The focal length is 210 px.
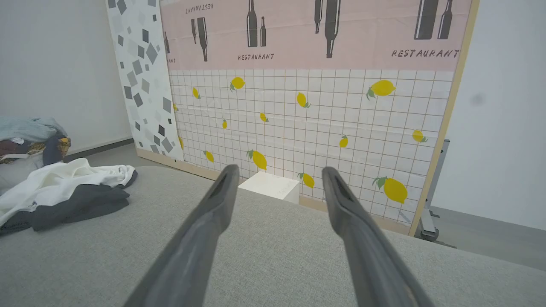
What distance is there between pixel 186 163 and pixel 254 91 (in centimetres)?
72.5

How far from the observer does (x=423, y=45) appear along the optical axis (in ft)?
2.02

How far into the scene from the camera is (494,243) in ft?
2.60

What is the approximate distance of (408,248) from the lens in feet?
1.02

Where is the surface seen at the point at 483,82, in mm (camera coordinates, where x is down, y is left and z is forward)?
(-243, -748, 708)

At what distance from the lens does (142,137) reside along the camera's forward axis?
5.025 feet

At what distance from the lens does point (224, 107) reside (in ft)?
3.50

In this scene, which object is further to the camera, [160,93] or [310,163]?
[160,93]

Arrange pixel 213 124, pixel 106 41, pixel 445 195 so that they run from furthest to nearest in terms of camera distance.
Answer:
1. pixel 106 41
2. pixel 213 124
3. pixel 445 195

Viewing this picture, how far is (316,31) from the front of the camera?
749 millimetres

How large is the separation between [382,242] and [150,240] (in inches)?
13.54

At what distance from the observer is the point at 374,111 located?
0.74m

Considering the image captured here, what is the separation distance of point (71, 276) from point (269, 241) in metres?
0.26

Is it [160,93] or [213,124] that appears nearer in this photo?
[213,124]

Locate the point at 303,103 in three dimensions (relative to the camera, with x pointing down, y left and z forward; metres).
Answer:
(-0.196, -0.127, 0.858)

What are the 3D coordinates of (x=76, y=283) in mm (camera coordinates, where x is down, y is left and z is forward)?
(163, 239, 245)

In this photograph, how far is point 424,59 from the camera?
2.055ft

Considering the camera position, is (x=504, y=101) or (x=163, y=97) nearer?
(x=504, y=101)

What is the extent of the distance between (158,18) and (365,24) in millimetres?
1034

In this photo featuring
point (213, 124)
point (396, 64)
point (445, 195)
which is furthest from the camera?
point (213, 124)

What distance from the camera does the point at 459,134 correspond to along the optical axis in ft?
2.59

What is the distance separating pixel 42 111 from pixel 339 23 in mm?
1983

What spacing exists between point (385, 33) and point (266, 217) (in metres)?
0.68
